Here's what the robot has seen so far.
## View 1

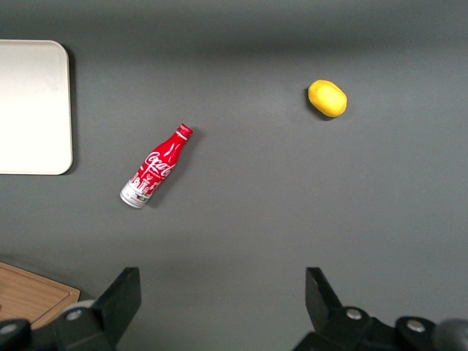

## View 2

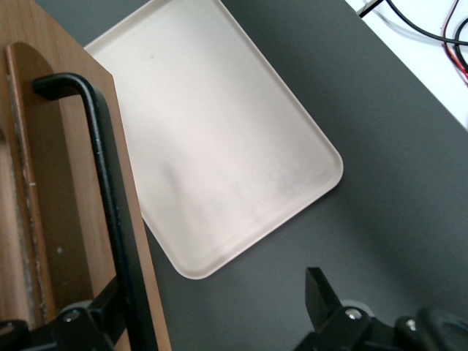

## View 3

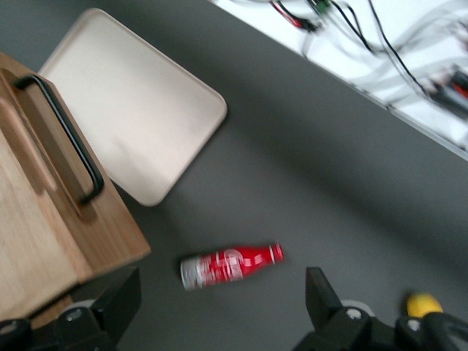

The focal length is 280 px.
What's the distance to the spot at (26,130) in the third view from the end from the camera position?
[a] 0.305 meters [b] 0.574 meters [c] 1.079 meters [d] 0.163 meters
[b] 0.574 meters
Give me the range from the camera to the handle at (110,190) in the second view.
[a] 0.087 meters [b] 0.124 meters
[b] 0.124 meters
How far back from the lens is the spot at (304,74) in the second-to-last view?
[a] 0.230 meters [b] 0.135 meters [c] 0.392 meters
[c] 0.392 meters
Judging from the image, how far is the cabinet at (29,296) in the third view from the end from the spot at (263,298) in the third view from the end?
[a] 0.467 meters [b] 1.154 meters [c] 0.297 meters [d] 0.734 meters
[a] 0.467 meters
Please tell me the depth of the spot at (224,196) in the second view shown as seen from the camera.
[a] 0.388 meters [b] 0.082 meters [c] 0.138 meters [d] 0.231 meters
[a] 0.388 meters
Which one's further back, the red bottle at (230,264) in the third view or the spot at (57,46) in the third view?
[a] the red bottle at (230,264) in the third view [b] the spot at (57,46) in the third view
[b] the spot at (57,46) in the third view
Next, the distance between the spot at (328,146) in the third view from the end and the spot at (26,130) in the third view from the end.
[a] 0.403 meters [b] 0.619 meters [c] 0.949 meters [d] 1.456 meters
[b] 0.619 meters
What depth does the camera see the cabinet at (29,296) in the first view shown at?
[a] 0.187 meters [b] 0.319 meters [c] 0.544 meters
[c] 0.544 meters
